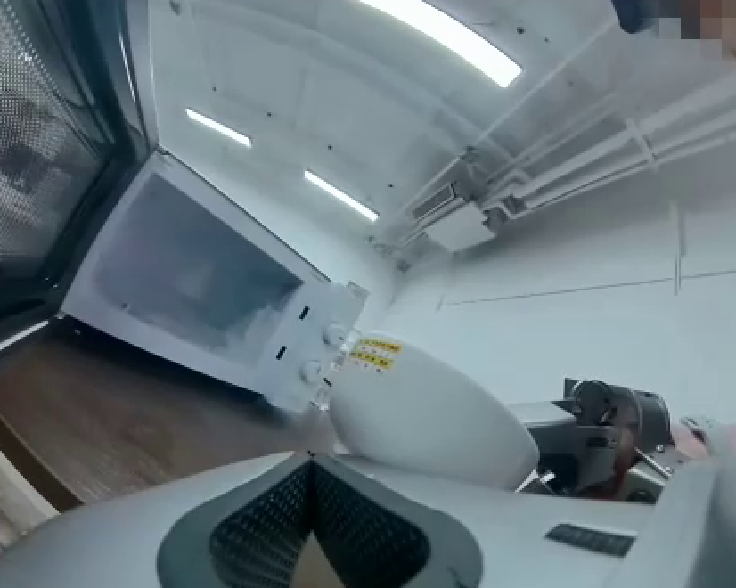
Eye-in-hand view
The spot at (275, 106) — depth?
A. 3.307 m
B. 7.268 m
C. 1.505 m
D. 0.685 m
A.
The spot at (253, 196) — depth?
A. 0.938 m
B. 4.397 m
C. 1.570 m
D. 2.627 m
B.
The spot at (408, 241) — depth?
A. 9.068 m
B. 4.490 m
B.
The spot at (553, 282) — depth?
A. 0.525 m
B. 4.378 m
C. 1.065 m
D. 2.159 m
D.
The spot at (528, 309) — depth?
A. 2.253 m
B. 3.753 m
A.
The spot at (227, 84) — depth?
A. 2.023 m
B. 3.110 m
B.
